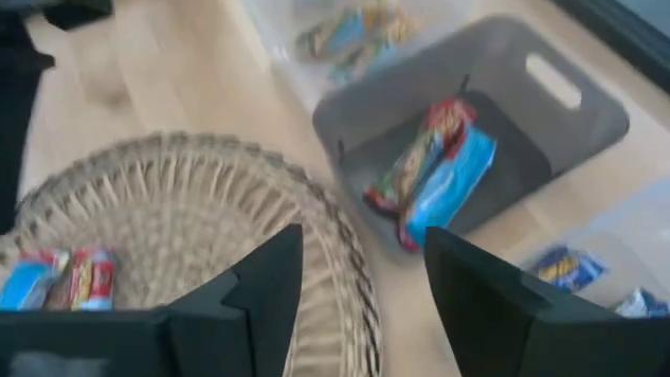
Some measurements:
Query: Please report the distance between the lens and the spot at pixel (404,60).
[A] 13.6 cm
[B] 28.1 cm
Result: B
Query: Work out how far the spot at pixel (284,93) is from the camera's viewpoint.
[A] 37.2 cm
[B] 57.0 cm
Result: A
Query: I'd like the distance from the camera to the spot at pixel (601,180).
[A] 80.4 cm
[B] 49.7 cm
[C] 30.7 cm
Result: C
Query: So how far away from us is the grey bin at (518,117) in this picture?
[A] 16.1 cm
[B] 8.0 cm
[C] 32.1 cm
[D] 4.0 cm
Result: C
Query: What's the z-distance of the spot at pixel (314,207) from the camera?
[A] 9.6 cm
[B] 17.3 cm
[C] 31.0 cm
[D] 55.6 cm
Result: C
